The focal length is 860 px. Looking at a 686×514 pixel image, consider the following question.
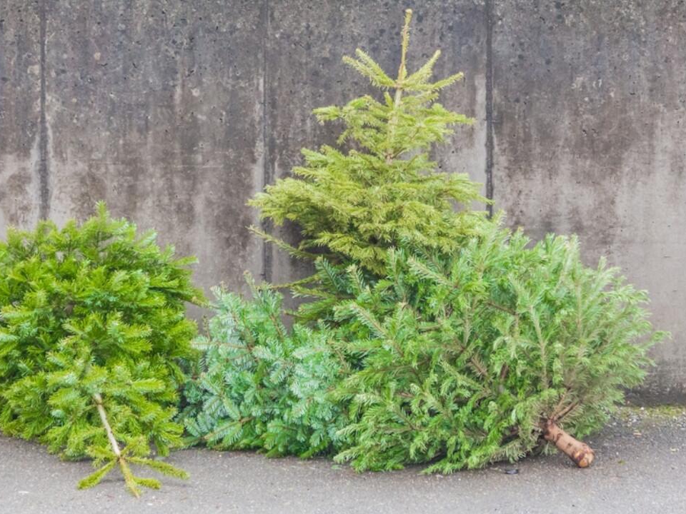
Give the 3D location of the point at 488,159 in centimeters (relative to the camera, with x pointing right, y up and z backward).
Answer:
(95, 64, -557)

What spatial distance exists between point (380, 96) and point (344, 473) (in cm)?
246

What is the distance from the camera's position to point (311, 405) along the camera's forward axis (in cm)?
444

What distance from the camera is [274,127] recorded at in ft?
18.2

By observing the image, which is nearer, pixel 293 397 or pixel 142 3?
pixel 293 397

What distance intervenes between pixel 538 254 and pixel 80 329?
2.47 meters

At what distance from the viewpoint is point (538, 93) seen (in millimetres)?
5569

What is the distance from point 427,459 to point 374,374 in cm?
56

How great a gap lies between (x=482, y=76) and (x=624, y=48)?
0.95 meters

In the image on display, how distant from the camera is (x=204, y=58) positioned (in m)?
5.56

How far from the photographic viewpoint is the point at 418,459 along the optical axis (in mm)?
4420

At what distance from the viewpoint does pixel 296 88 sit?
5.55m

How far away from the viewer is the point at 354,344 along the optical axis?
4.31 metres

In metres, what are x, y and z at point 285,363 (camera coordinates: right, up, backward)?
(-0.31, -0.58, -4.62)

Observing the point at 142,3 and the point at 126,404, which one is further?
the point at 142,3

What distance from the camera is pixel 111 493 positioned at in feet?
13.1

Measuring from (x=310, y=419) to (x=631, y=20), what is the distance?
3.33 meters

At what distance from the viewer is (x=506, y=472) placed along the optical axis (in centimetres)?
433

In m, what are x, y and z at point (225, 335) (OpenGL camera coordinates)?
(-0.67, -0.45, -4.87)

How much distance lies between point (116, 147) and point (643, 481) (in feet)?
12.2
